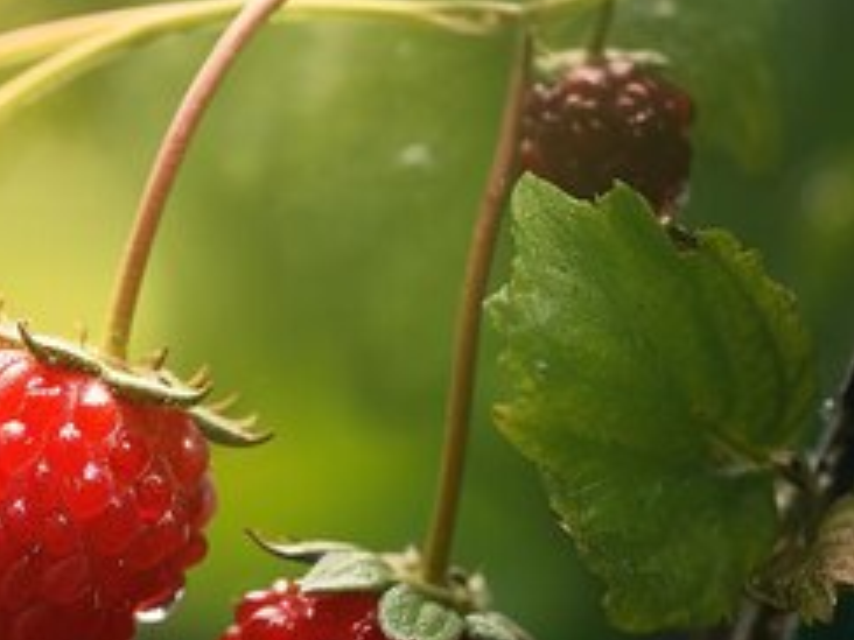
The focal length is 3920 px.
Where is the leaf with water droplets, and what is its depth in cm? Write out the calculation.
Pixel: (649, 396)
Edge pixels: (596, 201), (712, 620)
Span in the image = sqrt((712 - 596)**2 + (620 - 201)**2) = 435 px
True span ~ 2.4 cm
Distance = focal length * true span / span in the image = 3920 * 2.4 / 435 = 21.6 cm
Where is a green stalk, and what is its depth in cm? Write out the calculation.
Pixel: (470, 316)
Edge pixels: (428, 582), (526, 29)
Span in the image = sqrt((526 - 428)**2 + (582 - 29)**2) = 562 px
True span ~ 3.3 cm
Distance = focal length * true span / span in the image = 3920 * 3.3 / 562 = 23.0 cm
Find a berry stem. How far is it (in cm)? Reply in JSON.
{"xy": [180, 22], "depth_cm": 24.2}
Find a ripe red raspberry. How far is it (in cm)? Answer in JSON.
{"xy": [36, 522], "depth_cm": 22.9}
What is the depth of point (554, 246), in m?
0.22
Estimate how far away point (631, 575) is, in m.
0.22
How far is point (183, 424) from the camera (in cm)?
23.3
